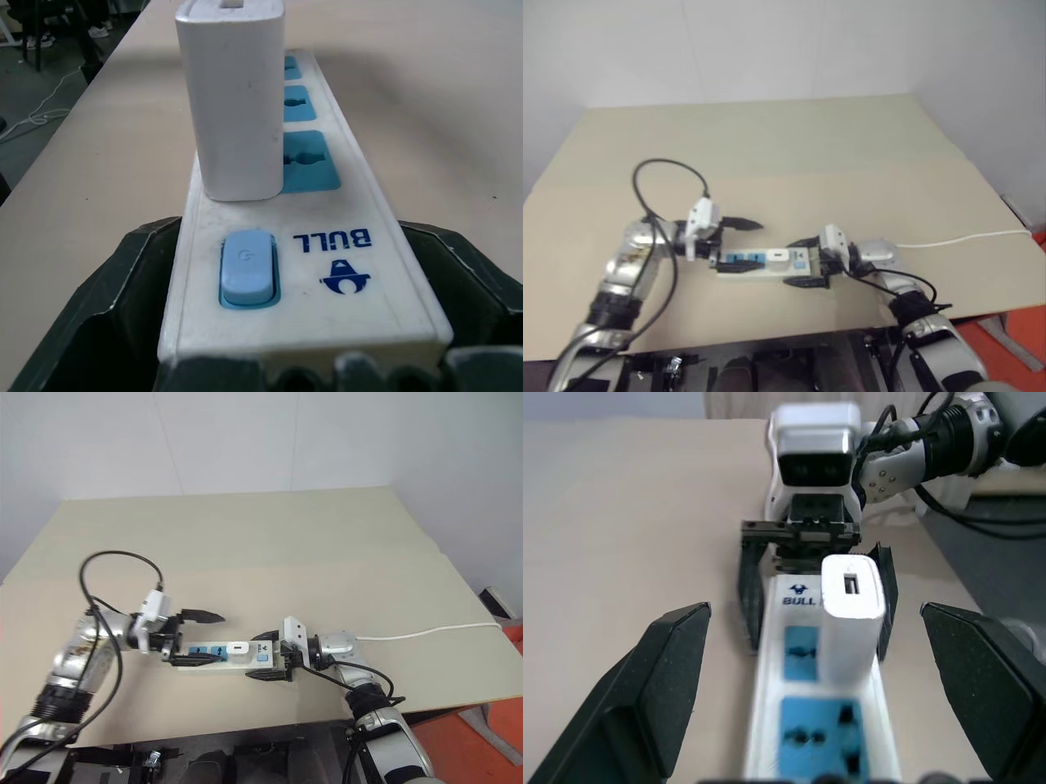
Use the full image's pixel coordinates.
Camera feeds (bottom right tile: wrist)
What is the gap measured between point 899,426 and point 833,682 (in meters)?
0.22

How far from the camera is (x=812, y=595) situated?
194mm

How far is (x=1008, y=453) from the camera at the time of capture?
25.7cm

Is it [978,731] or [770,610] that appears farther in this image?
[770,610]

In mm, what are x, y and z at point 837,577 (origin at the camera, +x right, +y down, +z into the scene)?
(22, -5, 134)

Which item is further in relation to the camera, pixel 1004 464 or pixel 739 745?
pixel 1004 464

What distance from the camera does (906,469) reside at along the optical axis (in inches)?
10.74

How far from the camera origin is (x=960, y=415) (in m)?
0.26

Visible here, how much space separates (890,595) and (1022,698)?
125mm

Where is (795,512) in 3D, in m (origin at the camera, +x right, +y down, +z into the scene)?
(0.007, -0.049, 0.207)

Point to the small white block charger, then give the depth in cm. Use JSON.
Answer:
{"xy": [851, 608], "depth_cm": 12.3}

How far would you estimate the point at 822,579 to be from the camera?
0.13m

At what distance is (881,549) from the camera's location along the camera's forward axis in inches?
8.09

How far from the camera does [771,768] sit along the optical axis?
11.9cm

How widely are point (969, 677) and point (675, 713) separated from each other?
71 mm

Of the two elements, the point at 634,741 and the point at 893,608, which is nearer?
the point at 634,741

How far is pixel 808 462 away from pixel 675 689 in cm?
14.7

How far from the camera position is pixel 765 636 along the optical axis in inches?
6.65
